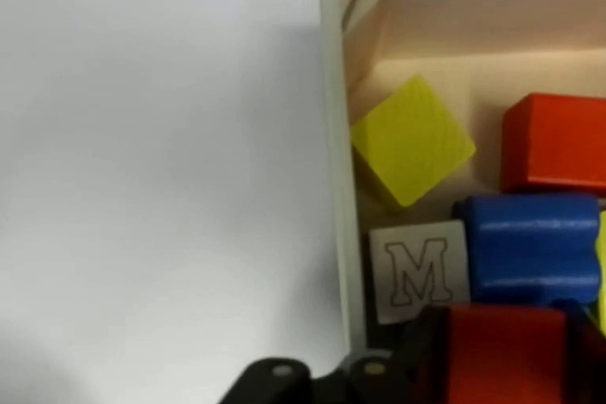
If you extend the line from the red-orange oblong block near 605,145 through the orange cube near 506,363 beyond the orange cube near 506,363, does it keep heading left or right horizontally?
Left
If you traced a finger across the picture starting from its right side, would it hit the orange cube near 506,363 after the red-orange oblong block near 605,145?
Yes
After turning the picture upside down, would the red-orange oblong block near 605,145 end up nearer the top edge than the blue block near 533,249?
No
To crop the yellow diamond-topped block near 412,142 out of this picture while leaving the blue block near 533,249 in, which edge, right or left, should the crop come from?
Left
